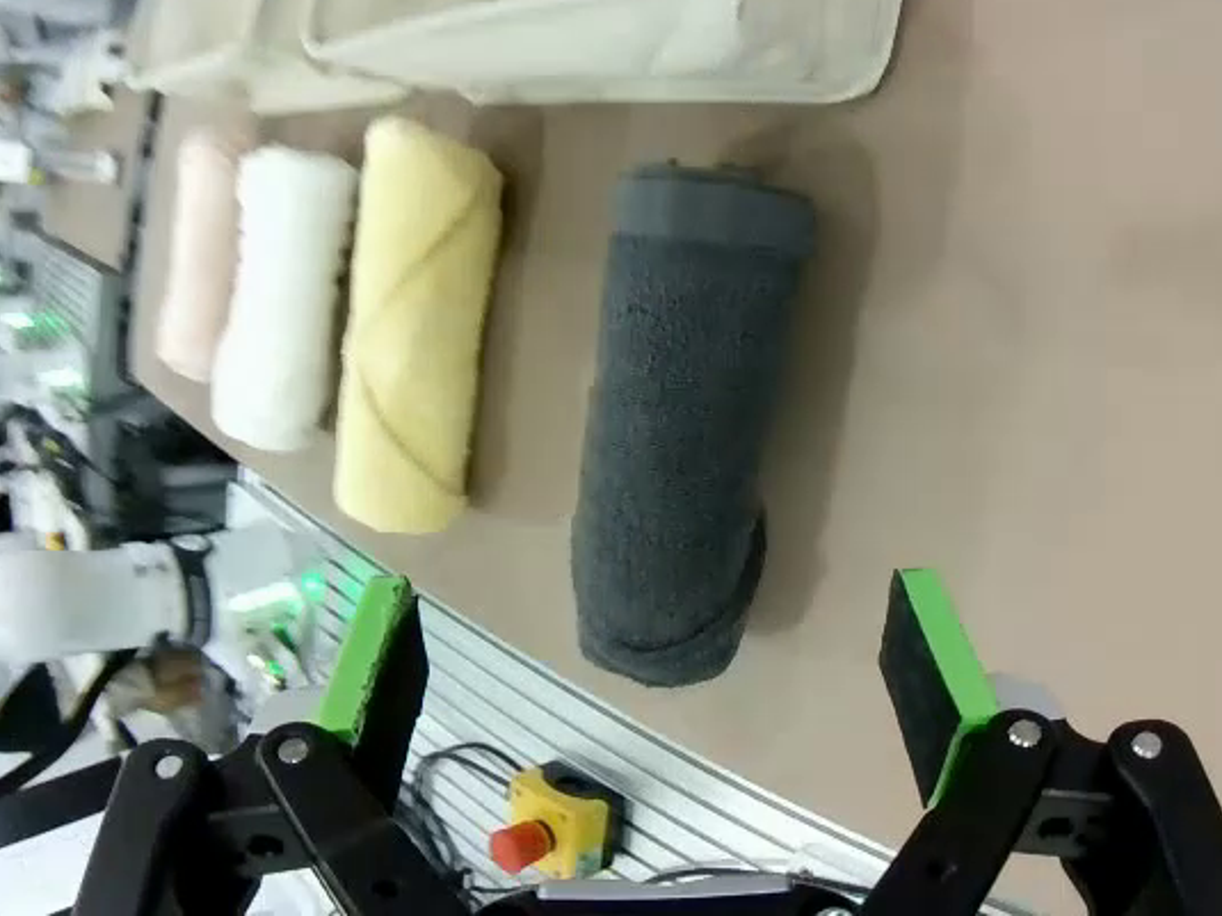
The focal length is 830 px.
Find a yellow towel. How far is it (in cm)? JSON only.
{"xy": [430, 190], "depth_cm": 40.5}
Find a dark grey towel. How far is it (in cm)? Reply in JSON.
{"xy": [709, 247], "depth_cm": 28.8}
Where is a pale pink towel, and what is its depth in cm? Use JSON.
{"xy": [202, 231], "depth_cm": 59.6}
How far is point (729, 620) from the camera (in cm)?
31.9
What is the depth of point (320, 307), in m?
0.53
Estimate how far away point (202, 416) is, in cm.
72.3
